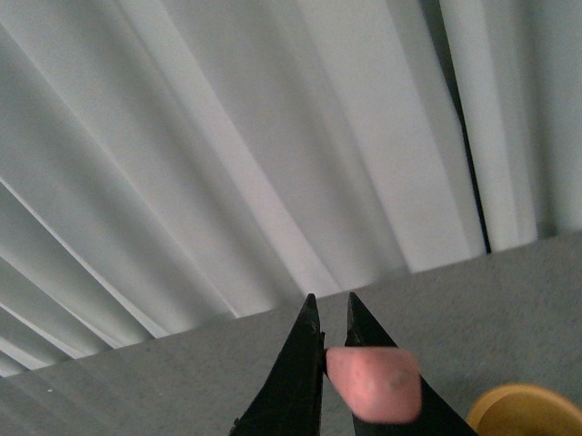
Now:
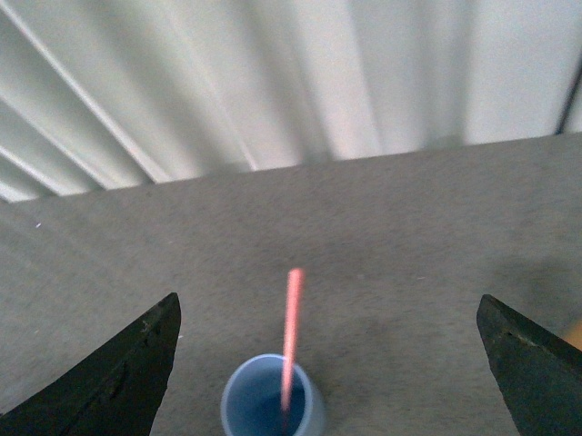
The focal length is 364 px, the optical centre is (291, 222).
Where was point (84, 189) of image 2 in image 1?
[94, 351]
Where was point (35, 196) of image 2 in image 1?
[53, 362]
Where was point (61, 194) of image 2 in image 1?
[74, 358]
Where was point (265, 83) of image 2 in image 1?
[231, 246]
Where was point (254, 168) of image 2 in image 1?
[236, 316]
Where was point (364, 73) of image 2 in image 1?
[302, 229]
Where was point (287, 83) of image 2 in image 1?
[249, 243]
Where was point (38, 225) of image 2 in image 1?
[50, 390]
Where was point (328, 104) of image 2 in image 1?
[284, 255]
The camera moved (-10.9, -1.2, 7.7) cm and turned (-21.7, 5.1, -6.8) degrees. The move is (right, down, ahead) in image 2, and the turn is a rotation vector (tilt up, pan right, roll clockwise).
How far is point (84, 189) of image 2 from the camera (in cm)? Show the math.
Same point in image 1: (94, 351)
Lens distortion: small
Without the rotation = (94, 351) rotated by (21.7, -5.1, 6.8) degrees = (55, 185)
Disparity in x = 55 - 84 = -29 px
Pixels from centre = 55 - 291 = -236 px
Depth = (focal length * move right - pixels from centre * move ahead) / disparity = (364 * (-10.9) - (-236) * 7.7) / (-29) = (-3967.6 - (-1817.2)) / (-29) = -2150.4 / (-29) = 74.2 cm
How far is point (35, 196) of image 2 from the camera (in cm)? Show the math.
Same point in image 1: (53, 362)
Lens distortion: small
Without the rotation = (53, 362) rotated by (21.7, -5.1, 6.8) degrees = (12, 191)
Disparity in x = 12 - 35 = -23 px
Pixels from centre = 12 - 291 = -279 px
Depth = (focal length * move right - pixels from centre * move ahead) / disparity = (364 * (-10.9) - (-279) * 7.7) / (-23) = (-3967.6 - (-2148.3)) / (-23) = -1819.3 / (-23) = 79.1 cm
